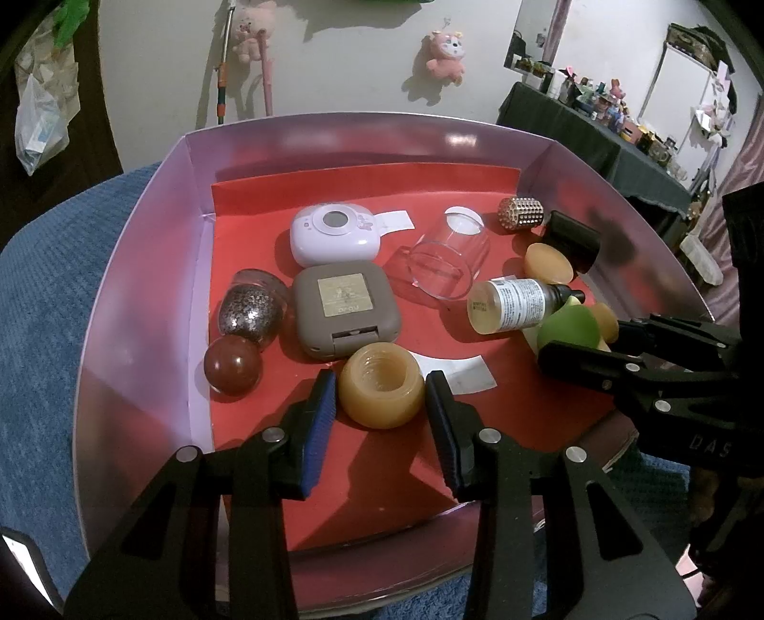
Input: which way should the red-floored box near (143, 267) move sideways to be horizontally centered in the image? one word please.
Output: right
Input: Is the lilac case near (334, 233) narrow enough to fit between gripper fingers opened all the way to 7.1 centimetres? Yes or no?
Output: Yes.
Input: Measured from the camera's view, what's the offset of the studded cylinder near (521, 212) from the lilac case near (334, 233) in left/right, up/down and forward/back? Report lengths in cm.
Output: right: 12.8 / up: 3.2 / forward: 4.5
